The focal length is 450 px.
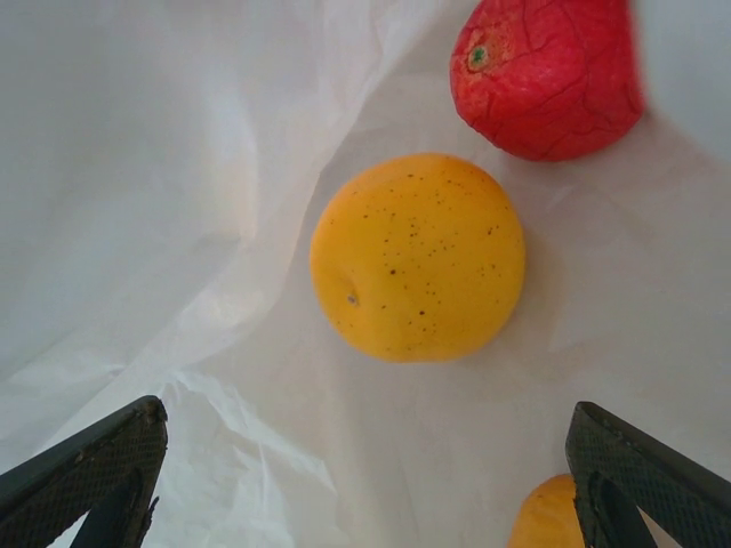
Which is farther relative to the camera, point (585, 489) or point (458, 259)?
point (458, 259)

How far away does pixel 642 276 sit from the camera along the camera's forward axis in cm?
14.9

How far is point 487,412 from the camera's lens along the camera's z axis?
0.18 metres

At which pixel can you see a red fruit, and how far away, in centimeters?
(547, 74), 13.5 centimeters

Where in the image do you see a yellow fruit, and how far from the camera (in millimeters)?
(419, 257), 144 millimeters

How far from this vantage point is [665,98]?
0.15 m

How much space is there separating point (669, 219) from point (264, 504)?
0.26 metres

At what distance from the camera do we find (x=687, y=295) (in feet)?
0.45

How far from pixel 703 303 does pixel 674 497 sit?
94mm

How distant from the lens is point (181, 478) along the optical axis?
1.106 ft

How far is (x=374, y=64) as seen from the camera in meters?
0.29

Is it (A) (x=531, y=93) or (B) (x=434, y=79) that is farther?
(B) (x=434, y=79)

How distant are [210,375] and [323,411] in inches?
5.57

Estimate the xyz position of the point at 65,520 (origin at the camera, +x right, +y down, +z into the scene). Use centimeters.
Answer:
(-4.2, 3.5, 6.3)

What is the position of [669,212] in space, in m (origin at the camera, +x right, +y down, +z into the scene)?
(0.101, -0.019, 0.146)

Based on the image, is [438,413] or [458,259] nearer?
[458,259]

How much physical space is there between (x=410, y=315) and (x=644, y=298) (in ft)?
0.25

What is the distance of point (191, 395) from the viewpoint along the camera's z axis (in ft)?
1.17

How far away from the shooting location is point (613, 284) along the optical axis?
155mm
